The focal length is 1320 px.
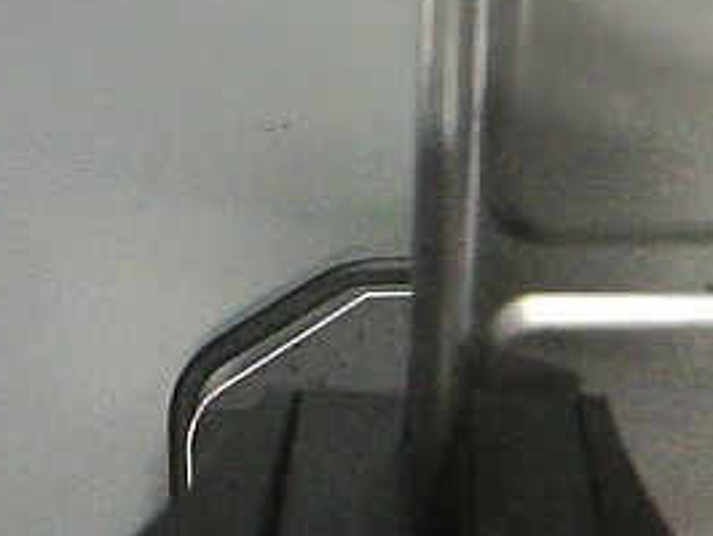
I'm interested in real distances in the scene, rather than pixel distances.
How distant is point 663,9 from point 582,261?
27 millimetres

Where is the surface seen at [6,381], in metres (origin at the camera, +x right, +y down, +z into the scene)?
(-0.251, 0.082, 0.963)

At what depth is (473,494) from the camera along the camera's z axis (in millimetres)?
97

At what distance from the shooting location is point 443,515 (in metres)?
0.10

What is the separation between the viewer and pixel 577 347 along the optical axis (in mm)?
138

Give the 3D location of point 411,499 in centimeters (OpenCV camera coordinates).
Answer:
(0.4, 1.8, 10.4)

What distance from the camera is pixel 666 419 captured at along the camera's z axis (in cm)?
14.3

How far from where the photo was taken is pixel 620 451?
105 mm

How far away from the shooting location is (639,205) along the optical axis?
13.3cm

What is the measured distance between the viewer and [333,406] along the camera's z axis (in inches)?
4.60

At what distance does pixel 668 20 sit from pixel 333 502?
0.199 feet

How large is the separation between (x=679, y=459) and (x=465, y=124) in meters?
0.05

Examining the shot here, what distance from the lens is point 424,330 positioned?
0.12 meters

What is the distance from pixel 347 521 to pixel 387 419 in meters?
0.02

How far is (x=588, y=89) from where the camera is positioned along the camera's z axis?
0.13 metres

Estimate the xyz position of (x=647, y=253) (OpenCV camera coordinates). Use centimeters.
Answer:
(3.0, -0.1, 13.5)
